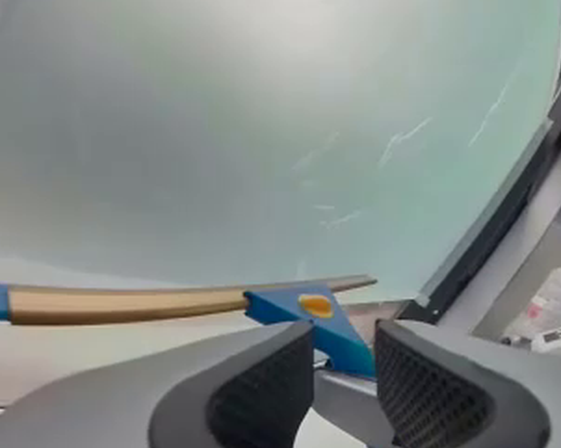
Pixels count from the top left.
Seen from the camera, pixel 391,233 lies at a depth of 0.663 m.
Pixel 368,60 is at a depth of 0.305 m.
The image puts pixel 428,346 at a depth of 0.080 m.
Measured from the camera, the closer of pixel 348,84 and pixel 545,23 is pixel 348,84.
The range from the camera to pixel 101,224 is 0.275 m.
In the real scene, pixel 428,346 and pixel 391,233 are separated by 0.625 m, point to point.
